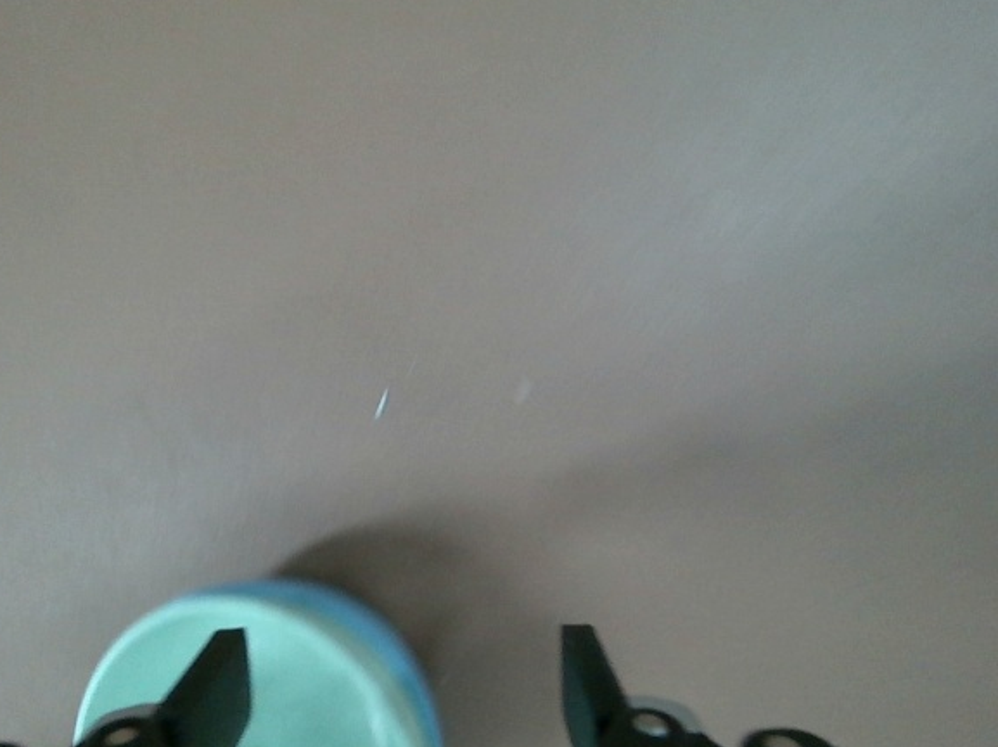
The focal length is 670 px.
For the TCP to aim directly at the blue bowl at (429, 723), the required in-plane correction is 0.00 meters to the right and 0.06 meters down.
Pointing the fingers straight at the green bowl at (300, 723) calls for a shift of 0.04 meters to the left and 0.07 meters down.
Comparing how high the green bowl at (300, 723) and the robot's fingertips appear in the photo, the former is lower.
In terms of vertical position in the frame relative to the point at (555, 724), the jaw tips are further up.
